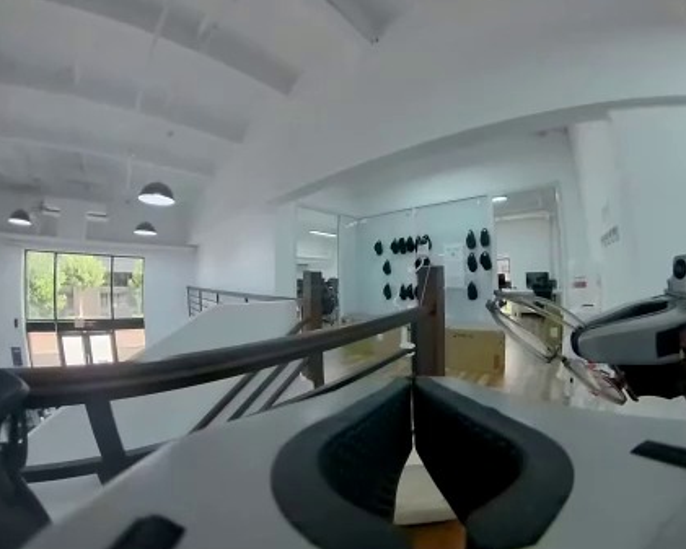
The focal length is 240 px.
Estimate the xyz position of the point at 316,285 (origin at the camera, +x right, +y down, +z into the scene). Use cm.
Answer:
(-26.3, 11.5, 252.8)

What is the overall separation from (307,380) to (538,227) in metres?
6.15

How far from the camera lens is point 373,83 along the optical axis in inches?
71.53

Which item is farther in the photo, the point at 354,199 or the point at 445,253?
the point at 354,199

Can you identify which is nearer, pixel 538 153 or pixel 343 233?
pixel 538 153

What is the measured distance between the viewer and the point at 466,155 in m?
3.01

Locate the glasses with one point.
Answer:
(556,354)

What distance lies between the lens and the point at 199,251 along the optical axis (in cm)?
587.6

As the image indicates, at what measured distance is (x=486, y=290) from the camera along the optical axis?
2.90m

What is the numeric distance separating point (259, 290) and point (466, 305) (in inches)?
117.11

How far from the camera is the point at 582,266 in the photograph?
1.50 meters

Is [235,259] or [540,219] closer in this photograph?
[235,259]

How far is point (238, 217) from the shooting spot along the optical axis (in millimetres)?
4196

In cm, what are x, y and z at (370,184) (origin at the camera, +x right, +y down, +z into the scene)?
(45.6, -161.6, 425.5)

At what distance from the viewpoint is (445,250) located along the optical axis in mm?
3302

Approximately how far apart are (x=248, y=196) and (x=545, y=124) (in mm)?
3534

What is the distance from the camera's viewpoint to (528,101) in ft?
3.15

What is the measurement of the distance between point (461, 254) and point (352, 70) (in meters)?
2.64
